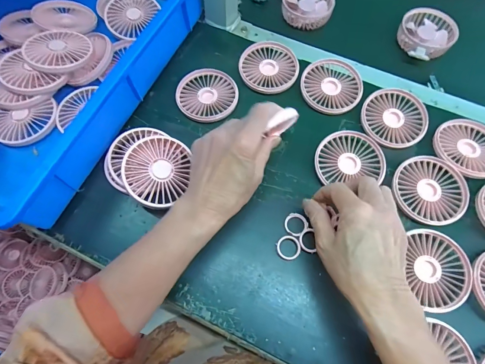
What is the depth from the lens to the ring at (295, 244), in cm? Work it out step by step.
Edges: (288, 235), (288, 260)
Real size across the view ~ 3.0 cm
Size in pixels = 260 - 235 = 25 px
Focal length ~ 290 px
Depth = focal length * real size / size in pixels = 290 * 3.0 / 25 = 34.8 cm
